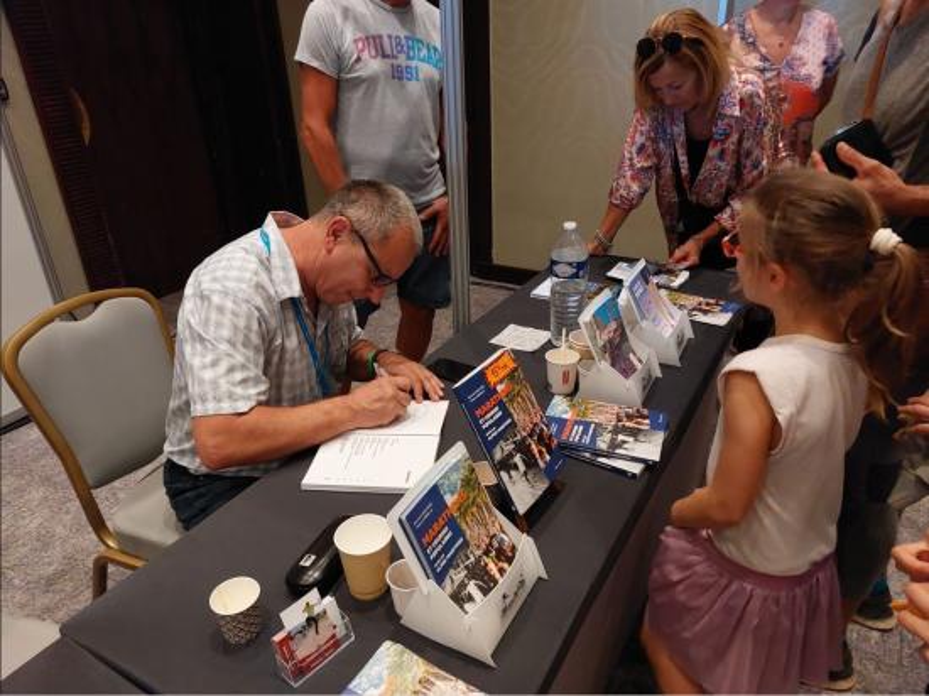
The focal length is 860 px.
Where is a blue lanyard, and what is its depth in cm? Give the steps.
Pixel: (306, 335)
Edge pixels: (262, 227), (331, 394)
Size in pixels = sqrt((331 - 262)**2 + (394 - 227)**2) = 181 px
Actual size ~ 35.8 cm
Depth = focal length * actual size / size in pixels = 860 * 35.8 / 181 = 170.1 cm
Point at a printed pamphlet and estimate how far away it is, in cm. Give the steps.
Pixel: (458, 531)
Edge pixels: (440, 460), (477, 605)
Size in pixels = sqrt((477 - 440)**2 + (605 - 460)**2) = 150 px
Actual size ~ 18.3 cm
Depth = focal length * actual size / size in pixels = 860 * 18.3 / 150 = 104.9 cm
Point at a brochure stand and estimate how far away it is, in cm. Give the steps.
Pixel: (480, 617)
Edge pixels: (412, 629), (544, 568)
Size in pixels = sqrt((544 - 412)**2 + (629 - 568)**2) = 145 px
Actual size ~ 17.4 cm
Depth = focal length * actual size / size in pixels = 860 * 17.4 / 145 = 103.2 cm
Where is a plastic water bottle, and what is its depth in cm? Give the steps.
Pixel: (568, 281)
Edge pixels: (559, 345), (571, 220)
Size in pixels = sqrt((571 - 559)**2 + (345 - 220)**2) = 126 px
Actual size ~ 29.0 cm
Depth = focal length * actual size / size in pixels = 860 * 29.0 / 126 = 197.9 cm
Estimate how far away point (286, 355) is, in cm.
154.6
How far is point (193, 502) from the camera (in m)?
1.54
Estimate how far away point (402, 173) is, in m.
2.50
